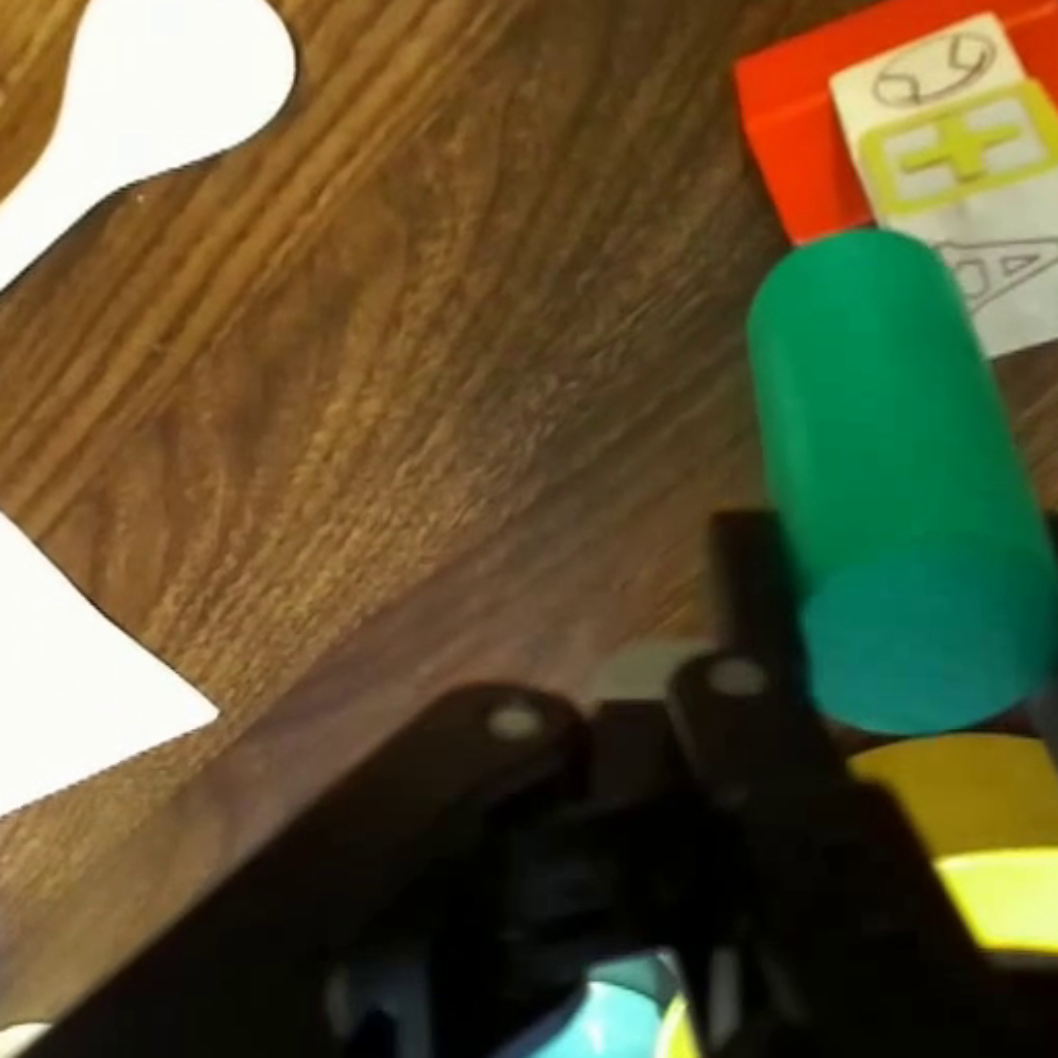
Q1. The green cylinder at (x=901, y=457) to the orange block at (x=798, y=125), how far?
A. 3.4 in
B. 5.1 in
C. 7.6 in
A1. B

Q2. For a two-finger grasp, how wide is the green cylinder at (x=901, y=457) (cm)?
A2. 2.7 cm

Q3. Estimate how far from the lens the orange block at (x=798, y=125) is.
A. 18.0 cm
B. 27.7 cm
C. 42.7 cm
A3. B

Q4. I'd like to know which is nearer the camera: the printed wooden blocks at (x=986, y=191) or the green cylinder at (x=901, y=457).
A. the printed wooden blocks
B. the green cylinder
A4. B

